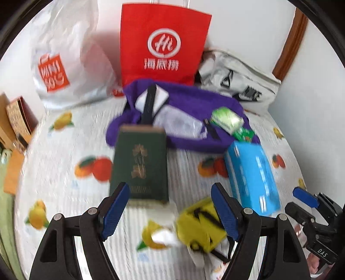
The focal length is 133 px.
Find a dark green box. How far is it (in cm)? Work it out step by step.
Position in the image: (140, 166)
Endpoints: (113, 159), (167, 164)
Apparent span = sqrt((167 - 113)^2 + (164 - 159)^2) = 54 px
Actual span ≈ 7.6 cm
Depth = focal length * actual span / apparent span = 133 * 7.6 / 54 = 18.7 cm
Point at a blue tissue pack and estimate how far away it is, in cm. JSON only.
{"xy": [252, 174], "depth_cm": 20.4}
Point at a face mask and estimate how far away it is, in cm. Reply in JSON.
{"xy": [178, 123], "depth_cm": 29.9}
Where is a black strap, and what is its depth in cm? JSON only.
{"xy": [150, 101], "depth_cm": 28.0}
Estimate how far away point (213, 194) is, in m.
0.10
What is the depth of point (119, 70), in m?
0.33
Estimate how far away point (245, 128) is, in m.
0.32
